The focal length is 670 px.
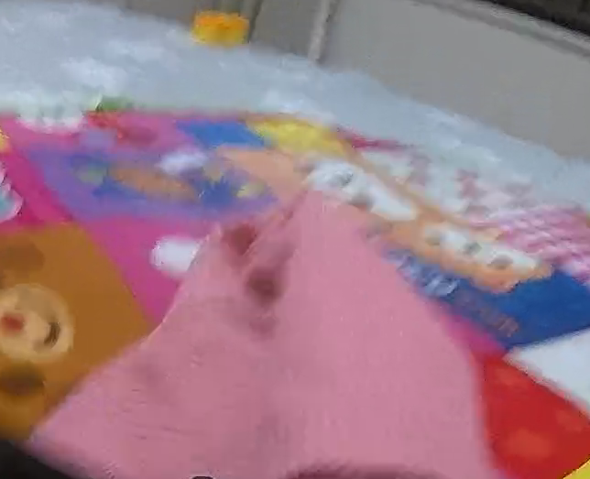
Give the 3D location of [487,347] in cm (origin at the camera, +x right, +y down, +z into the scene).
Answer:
(11.6, 6.4, 39.7)

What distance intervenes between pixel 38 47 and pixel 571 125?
1.61m

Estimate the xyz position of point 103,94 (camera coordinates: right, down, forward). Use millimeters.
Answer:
(-239, -182, 817)

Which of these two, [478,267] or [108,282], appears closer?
[108,282]

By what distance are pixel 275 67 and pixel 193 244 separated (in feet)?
3.07

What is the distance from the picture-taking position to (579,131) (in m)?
2.02

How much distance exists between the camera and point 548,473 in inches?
11.43

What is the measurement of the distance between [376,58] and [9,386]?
7.218ft

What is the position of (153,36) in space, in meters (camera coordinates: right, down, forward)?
(-0.306, -0.431, 1.384)

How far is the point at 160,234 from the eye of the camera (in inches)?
16.96

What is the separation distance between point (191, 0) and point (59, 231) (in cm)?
214.5

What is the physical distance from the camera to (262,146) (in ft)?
2.34

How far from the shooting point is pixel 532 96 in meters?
2.08

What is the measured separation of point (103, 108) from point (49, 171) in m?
0.25

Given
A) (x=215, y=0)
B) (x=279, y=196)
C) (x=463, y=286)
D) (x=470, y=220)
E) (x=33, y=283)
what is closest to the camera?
(x=33, y=283)

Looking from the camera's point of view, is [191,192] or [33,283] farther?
[191,192]

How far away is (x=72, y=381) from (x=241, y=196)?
0.956 ft

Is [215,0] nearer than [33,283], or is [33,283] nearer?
[33,283]

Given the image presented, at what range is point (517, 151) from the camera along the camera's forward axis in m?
1.08

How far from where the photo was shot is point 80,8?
1637mm

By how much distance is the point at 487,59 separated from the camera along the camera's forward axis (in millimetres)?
2132

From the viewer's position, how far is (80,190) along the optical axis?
1.556 ft

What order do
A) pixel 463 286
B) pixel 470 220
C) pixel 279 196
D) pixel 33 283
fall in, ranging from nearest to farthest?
pixel 33 283
pixel 463 286
pixel 279 196
pixel 470 220
